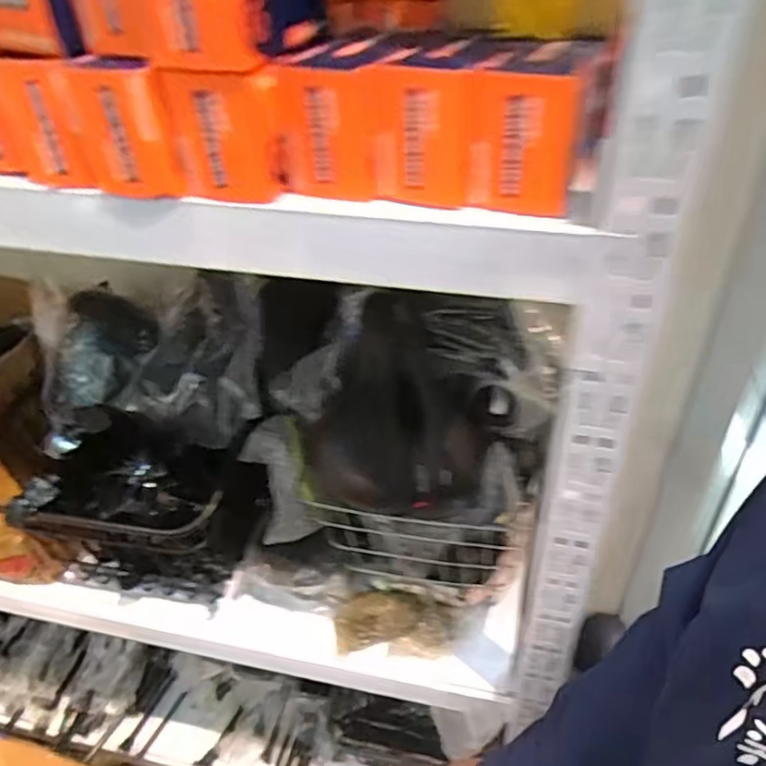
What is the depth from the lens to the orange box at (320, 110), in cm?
40.3
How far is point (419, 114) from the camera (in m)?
0.365
